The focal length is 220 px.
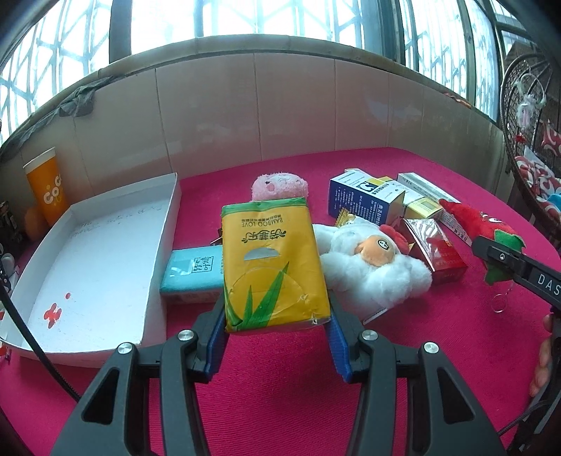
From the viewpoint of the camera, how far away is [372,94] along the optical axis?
445 mm

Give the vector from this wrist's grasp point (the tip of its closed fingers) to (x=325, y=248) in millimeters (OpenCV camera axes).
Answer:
(39, -26, 45)

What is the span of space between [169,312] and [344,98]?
1.811ft

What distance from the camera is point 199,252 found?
0.184 metres

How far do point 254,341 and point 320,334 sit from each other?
0.049 metres

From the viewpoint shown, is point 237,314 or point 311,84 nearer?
point 237,314

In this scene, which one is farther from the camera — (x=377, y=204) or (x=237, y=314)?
(x=377, y=204)

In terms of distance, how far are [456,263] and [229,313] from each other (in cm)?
20.7

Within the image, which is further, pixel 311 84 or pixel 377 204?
pixel 311 84

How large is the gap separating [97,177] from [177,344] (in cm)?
45.8

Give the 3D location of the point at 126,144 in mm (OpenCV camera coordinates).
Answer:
(-301, -186, 321)

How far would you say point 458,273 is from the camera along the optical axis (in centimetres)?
15.8

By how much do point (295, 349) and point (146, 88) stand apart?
0.466 m

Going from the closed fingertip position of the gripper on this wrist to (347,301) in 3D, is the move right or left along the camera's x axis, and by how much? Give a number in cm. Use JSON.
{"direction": "right", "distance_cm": 4.3}

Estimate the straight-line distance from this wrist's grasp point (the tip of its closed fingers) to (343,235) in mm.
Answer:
63

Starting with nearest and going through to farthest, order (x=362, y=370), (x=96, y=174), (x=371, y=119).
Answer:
1. (x=362, y=370)
2. (x=96, y=174)
3. (x=371, y=119)

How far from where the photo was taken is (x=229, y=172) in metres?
0.414

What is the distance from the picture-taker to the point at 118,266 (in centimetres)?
20.4

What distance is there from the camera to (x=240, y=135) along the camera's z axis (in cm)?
40.9

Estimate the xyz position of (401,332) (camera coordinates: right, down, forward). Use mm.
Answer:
(96, 73, 137)

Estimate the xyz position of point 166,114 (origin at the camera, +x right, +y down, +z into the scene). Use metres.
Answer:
(-0.214, -0.237, 0.326)

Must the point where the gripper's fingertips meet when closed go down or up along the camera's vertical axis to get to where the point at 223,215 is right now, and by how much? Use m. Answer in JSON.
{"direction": "up", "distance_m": 0.048}

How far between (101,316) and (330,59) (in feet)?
2.007

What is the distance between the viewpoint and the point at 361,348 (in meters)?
0.073

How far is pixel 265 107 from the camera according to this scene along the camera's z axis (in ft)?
1.286

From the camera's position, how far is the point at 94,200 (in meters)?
0.289

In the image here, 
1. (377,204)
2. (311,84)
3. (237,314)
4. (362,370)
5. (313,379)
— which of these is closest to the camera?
(362,370)
